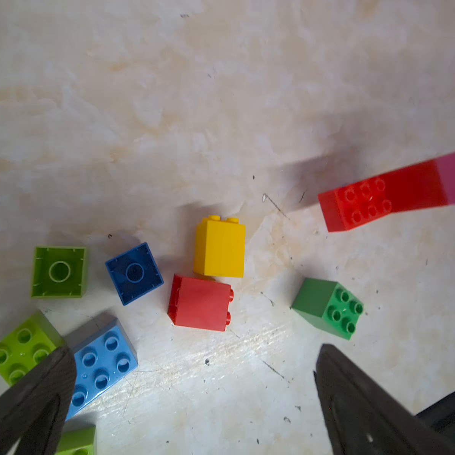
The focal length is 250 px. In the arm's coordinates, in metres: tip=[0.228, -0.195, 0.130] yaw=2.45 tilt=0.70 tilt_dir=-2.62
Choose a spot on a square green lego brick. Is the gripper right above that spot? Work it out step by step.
Square green lego brick: at (58, 275)
Spot straight below the gripper: (151, 312)
Gap right in the image ≈ -0.066 m
Gap up in the image ≈ 0.027 m
Image right, in the arm's axes = (cos(yaw), sin(yaw)) = (cos(2.45), sin(2.45)) = (-0.770, 0.638)
Image up, in the arm's axes = (-sin(yaw), cos(yaw)) = (-0.638, -0.770)
Move = gap right × image right + gap up × image up = -0.066 × (-0.770, 0.638) + 0.027 × (-0.638, -0.770) = (0.034, -0.063) m
New position = tip + move = (0.228, -0.195) + (0.034, -0.063) = (0.262, -0.258) m
Length of the move = √(0.034² + (-0.063)²) = 0.072 m
Lined up (within 0.02 m)? 0.072 ≥ 0.02, so no
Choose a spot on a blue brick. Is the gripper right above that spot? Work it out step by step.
Blue brick: at (137, 278)
Spot straight below the gripper: (151, 312)
Gap right in the image ≈ -0.014 m
Gap up in the image ≈ 0.025 m
Image right, in the arm's axes = (cos(yaw), sin(yaw)) = (cos(2.45), sin(2.45)) = (-0.770, 0.638)
Image up, in the arm's axes = (-sin(yaw), cos(yaw)) = (-0.638, -0.770)
Move = gap right × image right + gap up × image up = -0.014 × (-0.770, 0.638) + 0.025 × (-0.638, -0.770) = (-0.005, -0.028) m
New position = tip + move = (0.228, -0.195) + (-0.005, -0.028) = (0.223, -0.223) m
Length of the move = √((-0.005)² + (-0.028)²) = 0.028 m
Lined up (within 0.02 m)? 0.028 ≥ 0.02, so no
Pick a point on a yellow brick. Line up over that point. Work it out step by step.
Yellow brick: at (220, 236)
Spot straight below the gripper: (151, 312)
Gap right in the image ≈ 0.046 m
Gap up in the image ≈ 0.054 m
Image right, in the arm's axes = (cos(yaw), sin(yaw)) = (cos(2.45), sin(2.45)) = (-0.770, 0.638)
Image up, in the arm's axes = (-sin(yaw), cos(yaw)) = (-0.638, -0.770)
Move = gap right × image right + gap up × image up = 0.046 × (-0.770, 0.638) + 0.054 × (-0.638, -0.770) = (-0.070, -0.012) m
New position = tip + move = (0.228, -0.195) + (-0.070, -0.012) = (0.158, -0.207) m
Length of the move = √((-0.070)² + (-0.012)²) = 0.071 m
Already lined up (within 0.02 m)? 0.071 ≥ 0.02, so no
